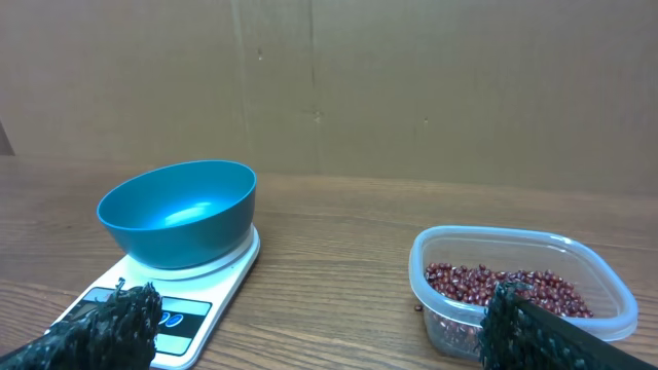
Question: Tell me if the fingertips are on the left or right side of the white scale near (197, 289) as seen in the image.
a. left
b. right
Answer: b

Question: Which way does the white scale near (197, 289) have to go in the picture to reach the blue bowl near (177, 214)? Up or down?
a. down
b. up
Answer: b

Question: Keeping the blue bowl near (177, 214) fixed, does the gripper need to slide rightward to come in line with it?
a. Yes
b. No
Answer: b

